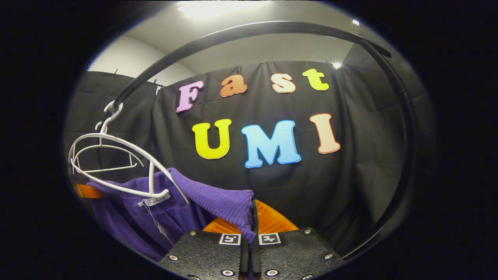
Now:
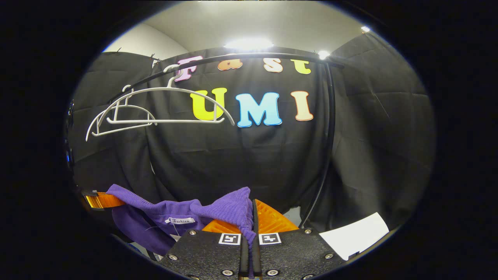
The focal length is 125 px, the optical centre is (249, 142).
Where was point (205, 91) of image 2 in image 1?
[208, 124]
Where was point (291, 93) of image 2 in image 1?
[311, 118]
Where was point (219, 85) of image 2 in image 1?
[223, 116]
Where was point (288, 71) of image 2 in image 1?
[303, 90]
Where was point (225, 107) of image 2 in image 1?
[230, 143]
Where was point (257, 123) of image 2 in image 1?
[270, 162]
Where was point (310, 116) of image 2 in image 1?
[337, 146]
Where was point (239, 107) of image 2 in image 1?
[246, 143]
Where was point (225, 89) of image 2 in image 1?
[229, 121]
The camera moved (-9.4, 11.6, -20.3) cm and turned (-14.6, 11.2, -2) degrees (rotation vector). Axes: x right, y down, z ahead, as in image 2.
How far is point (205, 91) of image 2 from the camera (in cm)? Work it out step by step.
Match in image 1: (208, 124)
Lens distortion: too large to triangulate
Estimated depth ≈ 99.2 cm
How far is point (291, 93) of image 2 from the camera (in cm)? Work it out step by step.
Match in image 1: (311, 118)
Lens distortion: too large to triangulate
Estimated depth ≈ 100.9 cm
